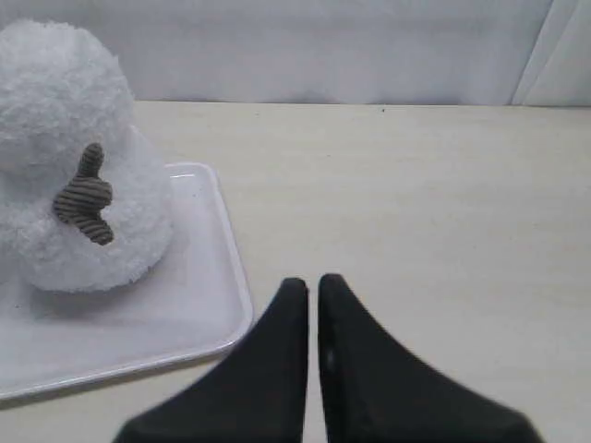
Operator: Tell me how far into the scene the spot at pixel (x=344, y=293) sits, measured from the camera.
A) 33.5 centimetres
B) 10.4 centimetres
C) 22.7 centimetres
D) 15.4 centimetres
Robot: B
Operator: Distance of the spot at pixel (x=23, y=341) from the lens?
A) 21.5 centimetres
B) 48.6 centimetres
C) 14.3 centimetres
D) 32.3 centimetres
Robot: D
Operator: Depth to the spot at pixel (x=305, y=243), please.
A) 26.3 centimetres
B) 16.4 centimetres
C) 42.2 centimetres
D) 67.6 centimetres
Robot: C
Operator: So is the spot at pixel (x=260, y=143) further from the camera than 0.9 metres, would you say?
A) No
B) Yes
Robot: A
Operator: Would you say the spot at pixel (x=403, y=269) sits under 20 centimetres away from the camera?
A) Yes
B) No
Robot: B
